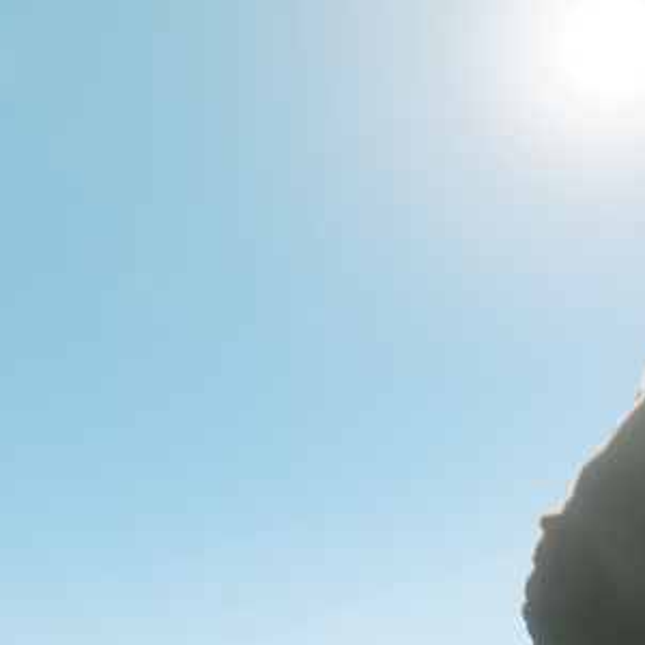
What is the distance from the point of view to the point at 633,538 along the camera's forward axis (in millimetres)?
41636

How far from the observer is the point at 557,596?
5023 cm

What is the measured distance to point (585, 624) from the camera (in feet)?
151

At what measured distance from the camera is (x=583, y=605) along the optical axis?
1848 inches

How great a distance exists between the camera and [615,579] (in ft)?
151

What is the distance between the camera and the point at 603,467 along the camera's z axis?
44308 mm
